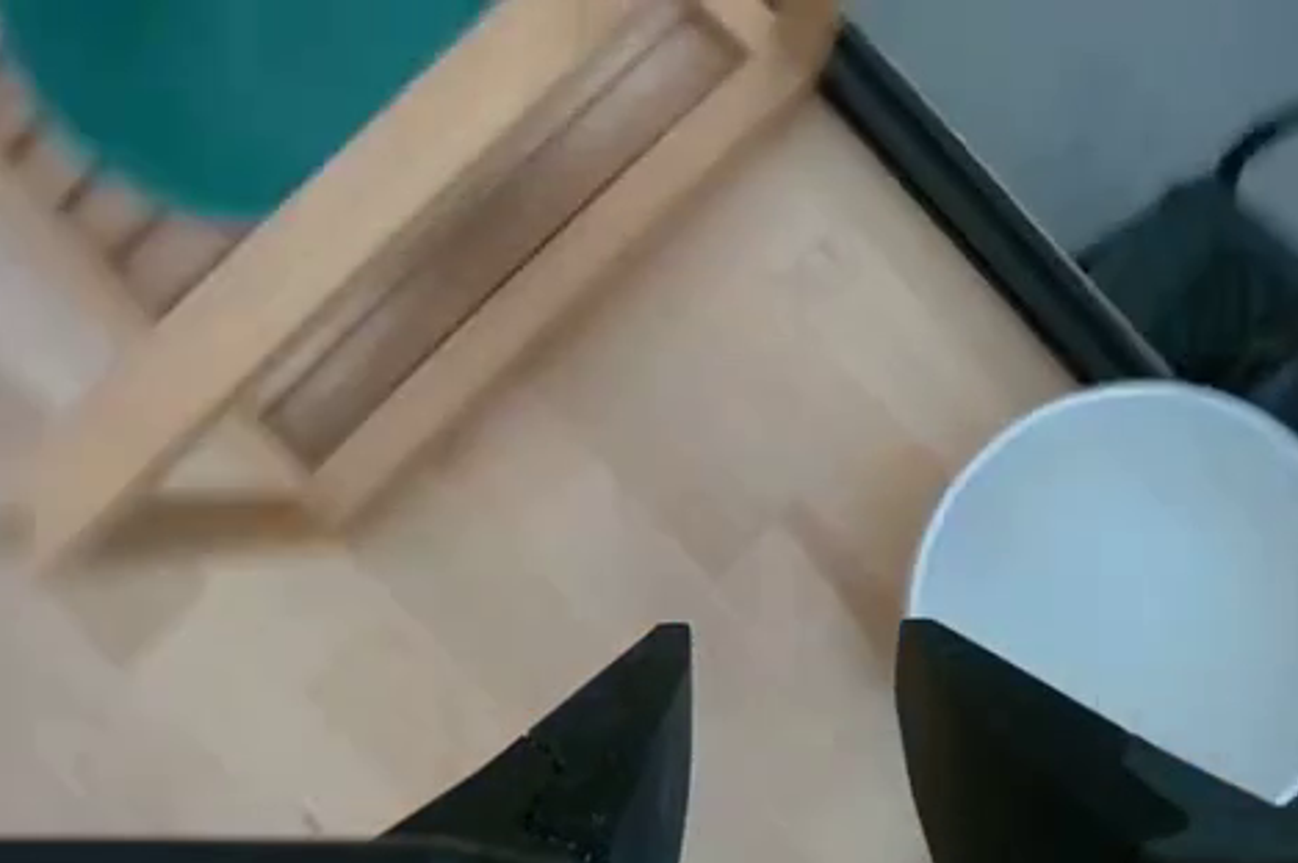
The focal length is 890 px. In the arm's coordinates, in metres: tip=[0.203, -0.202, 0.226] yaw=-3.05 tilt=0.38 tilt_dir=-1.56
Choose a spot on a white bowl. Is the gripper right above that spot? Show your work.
White bowl: pixel (1155, 598)
Where the gripper would land: (710, 564)
Error right in the picture: about 0.157 m
Error up in the picture: about -0.009 m
Picture right, in the arm's axes = (cos(yaw), sin(yaw)) = (cos(-3.05), sin(-3.05)) = (-0.996, -0.091)
Picture up, in the arm's axes = (-sin(yaw), cos(yaw)) = (0.091, -0.996)
Move = error right * picture right + error up * picture up = 0.157 * (-0.996, -0.091) + (-0.009) * (0.091, -0.996) = (-0.157, -0.005) m
New position = tip + move = (0.203, -0.202) + (-0.157, -0.005) = (0.046, -0.207) m
Length of the move = sqrt((-0.157)^2 + (-0.005)^2) = 0.157 m
Lined up (within 0.02 m)? 0.157 >= 0.02, so no
